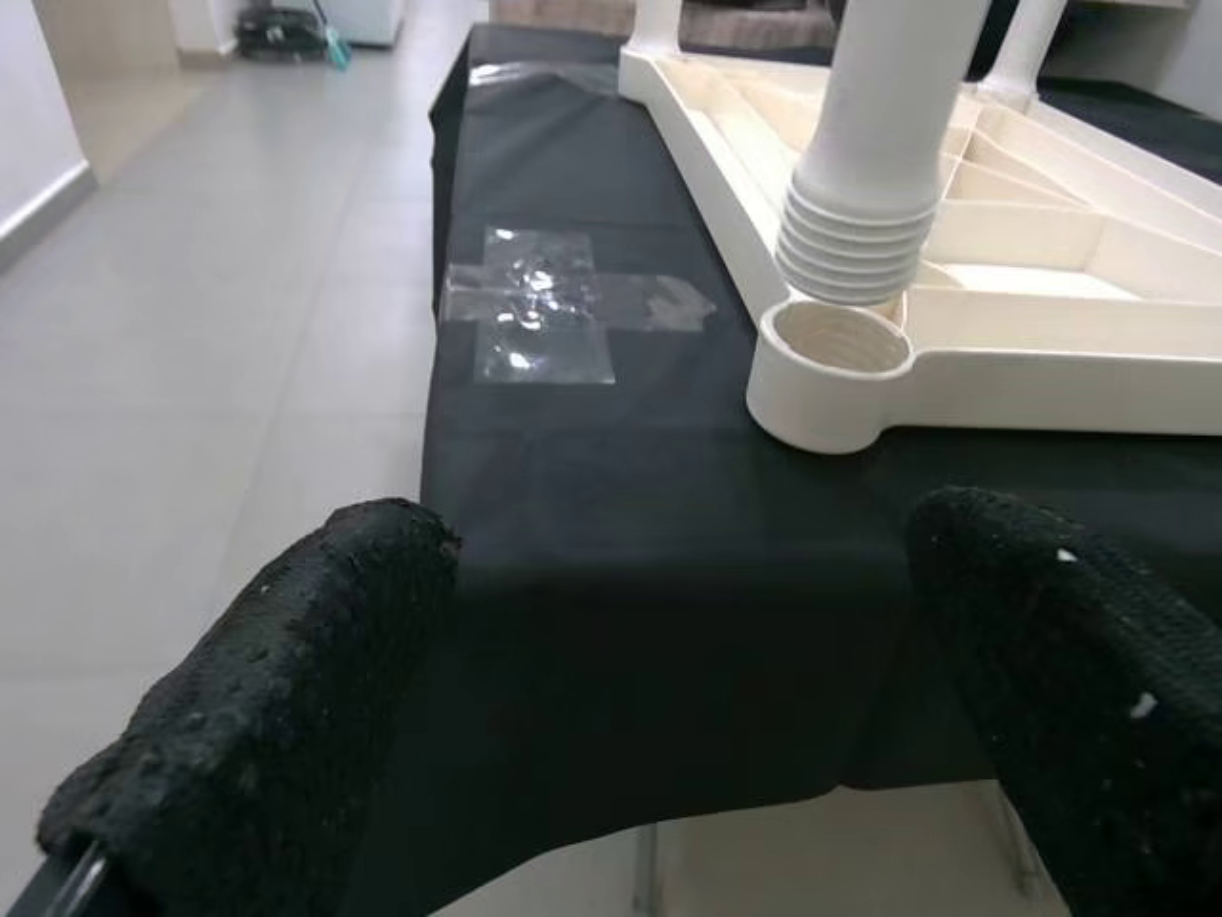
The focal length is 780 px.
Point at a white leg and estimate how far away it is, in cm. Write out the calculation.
Position in the image: (863, 191)
Opposite edges: (817, 128), (936, 158)
Span in pixels = √((936 - 817)² + (158 - 128)²) = 123 px
Actual span ≈ 3.9 cm
Depth = focal length × actual span / span in pixels = 780 × 3.9 / 123 = 24.7 cm
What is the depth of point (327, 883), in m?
0.068
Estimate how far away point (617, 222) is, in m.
0.448
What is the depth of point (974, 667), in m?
0.087
